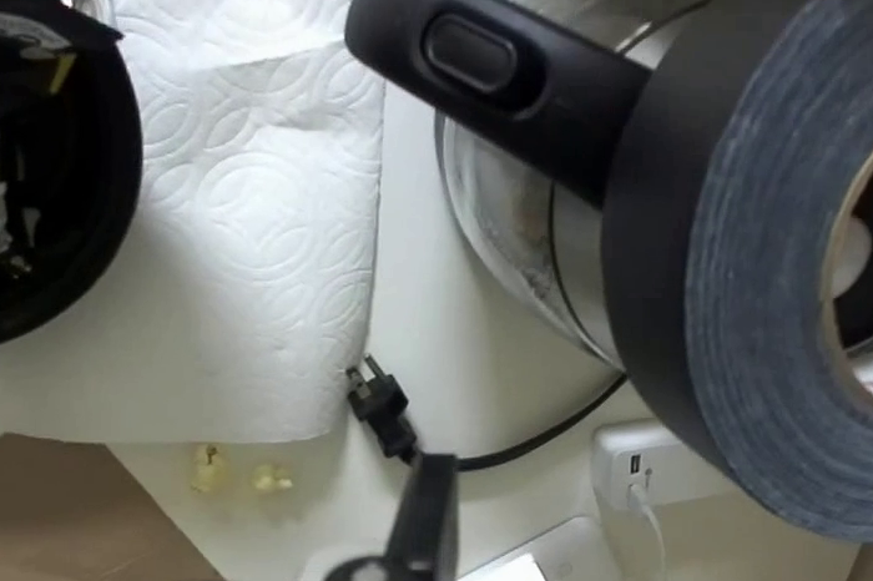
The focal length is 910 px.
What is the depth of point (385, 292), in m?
0.475
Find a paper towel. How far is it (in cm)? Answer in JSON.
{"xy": [203, 348], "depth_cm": 44.7}
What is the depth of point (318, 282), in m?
0.451
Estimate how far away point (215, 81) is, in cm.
40.6
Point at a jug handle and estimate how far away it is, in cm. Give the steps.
Position in the image: (514, 74)
Endpoints: (465, 125), (521, 9)
Span in pixels = √((521 - 465)² + (125 - 9)²) = 129 px
True span ≈ 3.4 cm
Distance from the camera = focal length × true span / span in pixels = 910 × 3.4 / 129 = 24.0 cm
